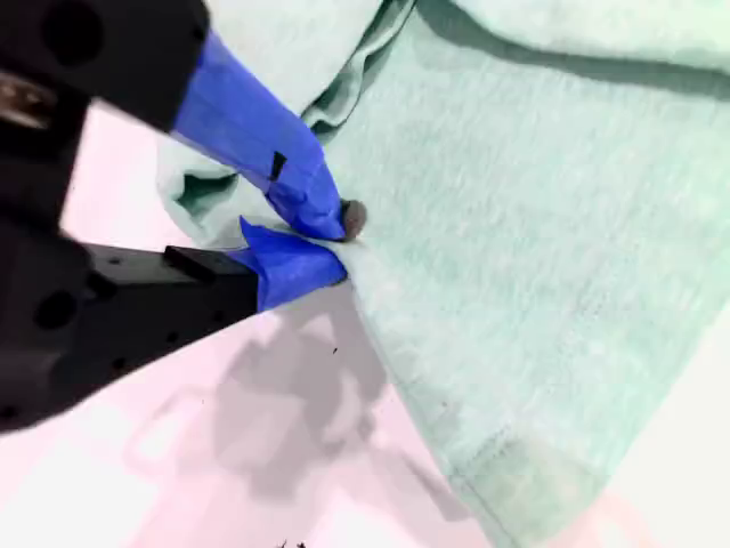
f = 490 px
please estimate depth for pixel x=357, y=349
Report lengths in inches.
Approximately 6.5 inches.
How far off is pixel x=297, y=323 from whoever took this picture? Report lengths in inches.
Roughly 7.0 inches.
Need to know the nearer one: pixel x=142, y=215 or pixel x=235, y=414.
Going with pixel x=235, y=414.
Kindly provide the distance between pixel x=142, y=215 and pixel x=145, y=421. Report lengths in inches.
I'd say 3.9 inches.
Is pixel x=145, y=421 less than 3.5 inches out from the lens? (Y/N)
N.
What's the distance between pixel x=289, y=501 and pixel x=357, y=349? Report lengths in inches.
It comes to 2.2 inches.
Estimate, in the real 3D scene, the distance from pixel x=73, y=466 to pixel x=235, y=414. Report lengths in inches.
3.2 inches or so.
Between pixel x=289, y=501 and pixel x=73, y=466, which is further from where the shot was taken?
The more distant is pixel x=73, y=466.
